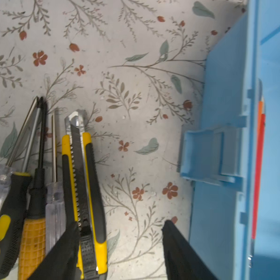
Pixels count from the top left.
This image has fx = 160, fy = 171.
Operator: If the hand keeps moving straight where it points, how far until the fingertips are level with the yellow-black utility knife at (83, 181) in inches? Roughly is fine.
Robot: 2 inches
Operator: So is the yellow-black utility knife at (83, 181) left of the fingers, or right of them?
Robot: left
